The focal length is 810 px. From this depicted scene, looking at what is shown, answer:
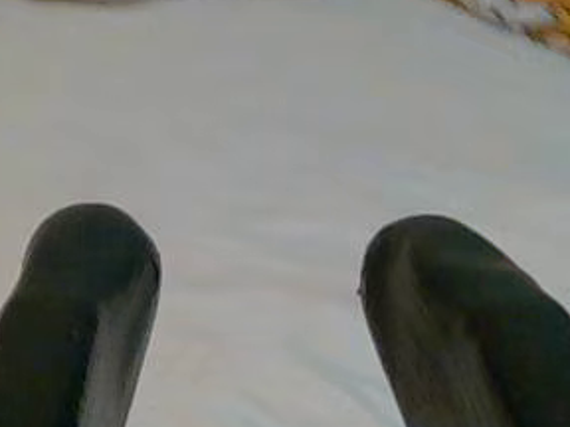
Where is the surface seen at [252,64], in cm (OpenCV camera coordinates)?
(-3.5, -15.4, 83.4)

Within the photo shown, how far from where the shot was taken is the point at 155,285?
0.10 meters

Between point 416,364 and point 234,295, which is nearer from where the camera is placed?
point 416,364

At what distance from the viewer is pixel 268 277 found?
1.562ft

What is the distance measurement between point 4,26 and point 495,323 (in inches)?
35.33

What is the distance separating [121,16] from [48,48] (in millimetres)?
136

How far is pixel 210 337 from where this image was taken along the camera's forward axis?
41.7 cm

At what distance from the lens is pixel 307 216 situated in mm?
552

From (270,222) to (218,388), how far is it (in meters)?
0.18

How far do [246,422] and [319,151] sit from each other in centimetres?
32.5

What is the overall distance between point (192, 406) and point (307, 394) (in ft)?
0.18

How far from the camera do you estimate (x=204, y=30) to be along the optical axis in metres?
0.92

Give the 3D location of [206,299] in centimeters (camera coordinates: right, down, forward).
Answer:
(-4.4, 4.8, 45.0)

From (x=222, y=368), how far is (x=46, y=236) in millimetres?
310

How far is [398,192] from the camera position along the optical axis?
59.5 cm

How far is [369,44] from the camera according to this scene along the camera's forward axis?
35.99 inches

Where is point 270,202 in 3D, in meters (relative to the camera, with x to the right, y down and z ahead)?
(-0.011, -0.007, 0.565)

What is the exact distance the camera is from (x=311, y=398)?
0.38 metres

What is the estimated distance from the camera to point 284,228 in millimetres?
534
